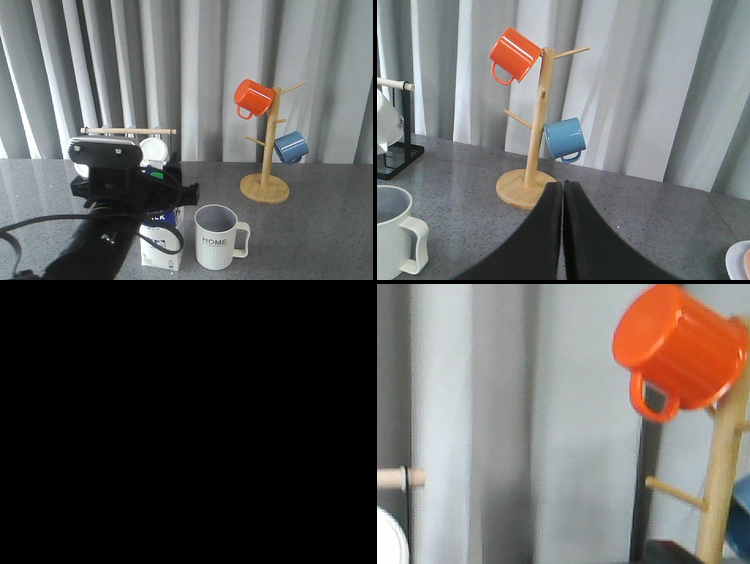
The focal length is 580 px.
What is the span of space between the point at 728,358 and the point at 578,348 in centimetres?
19.0

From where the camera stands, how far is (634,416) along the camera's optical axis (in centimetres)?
60.2

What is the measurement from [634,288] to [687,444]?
0.628 ft

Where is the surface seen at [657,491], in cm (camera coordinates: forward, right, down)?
(65.7, 10.2, 7.4)

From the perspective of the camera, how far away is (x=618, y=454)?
2.025 feet

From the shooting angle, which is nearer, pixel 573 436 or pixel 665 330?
pixel 665 330

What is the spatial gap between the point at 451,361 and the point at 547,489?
0.616 feet

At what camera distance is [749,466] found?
67.3cm

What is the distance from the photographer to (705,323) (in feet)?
1.359

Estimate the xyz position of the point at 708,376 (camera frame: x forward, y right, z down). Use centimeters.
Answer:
(42.2, 10.0, -3.2)

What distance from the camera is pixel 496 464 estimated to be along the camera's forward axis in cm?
61.3

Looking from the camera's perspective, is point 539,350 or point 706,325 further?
point 539,350

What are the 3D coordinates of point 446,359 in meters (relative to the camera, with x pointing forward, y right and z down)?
(0.532, -0.109, -0.060)

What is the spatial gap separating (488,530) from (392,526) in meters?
0.271

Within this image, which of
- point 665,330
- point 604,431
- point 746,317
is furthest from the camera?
point 604,431

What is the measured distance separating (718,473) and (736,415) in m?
0.050

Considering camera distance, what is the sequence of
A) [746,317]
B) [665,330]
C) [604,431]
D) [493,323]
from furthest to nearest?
[604,431], [493,323], [746,317], [665,330]

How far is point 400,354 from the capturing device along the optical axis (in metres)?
0.561

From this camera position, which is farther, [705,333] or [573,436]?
[573,436]

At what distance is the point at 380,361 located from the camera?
0.552 meters

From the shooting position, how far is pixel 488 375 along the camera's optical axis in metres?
0.561

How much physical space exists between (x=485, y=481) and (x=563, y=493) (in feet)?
0.295

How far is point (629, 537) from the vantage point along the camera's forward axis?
0.650 m
